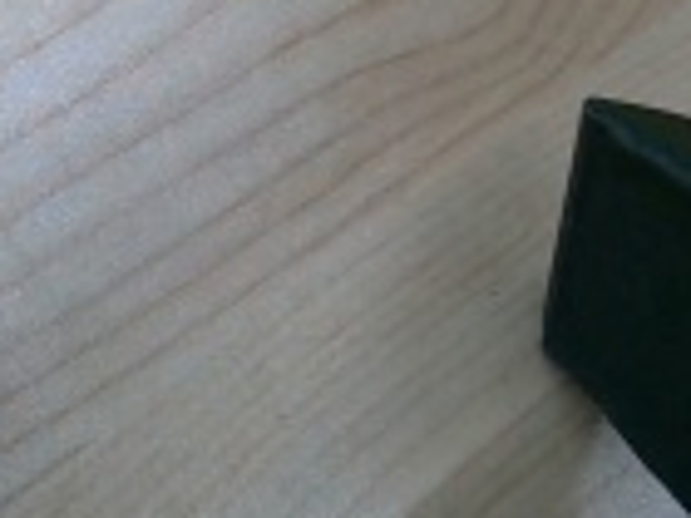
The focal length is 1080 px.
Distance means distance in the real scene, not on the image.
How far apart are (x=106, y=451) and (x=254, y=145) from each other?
0.04 m

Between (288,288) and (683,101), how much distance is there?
48 mm

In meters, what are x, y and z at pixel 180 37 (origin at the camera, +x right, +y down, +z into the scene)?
(-0.018, -0.024, 0.113)

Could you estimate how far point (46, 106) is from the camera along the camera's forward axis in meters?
0.11

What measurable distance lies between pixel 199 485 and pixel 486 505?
0.083ft

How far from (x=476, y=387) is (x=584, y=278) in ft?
0.06

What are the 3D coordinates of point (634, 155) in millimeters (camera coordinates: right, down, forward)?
(20, -8, 85)

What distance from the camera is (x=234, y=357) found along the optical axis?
101mm

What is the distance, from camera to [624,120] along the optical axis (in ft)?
0.29

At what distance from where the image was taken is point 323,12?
0.12 metres

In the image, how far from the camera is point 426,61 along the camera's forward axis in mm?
118

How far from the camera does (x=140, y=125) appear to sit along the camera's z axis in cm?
10.8

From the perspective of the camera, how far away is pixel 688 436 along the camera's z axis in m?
0.08

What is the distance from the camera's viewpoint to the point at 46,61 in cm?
10.8

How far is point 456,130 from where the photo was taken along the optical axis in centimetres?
11.6

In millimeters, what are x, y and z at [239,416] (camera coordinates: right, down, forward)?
(-10, 14, 99)

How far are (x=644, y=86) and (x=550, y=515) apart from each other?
0.05m
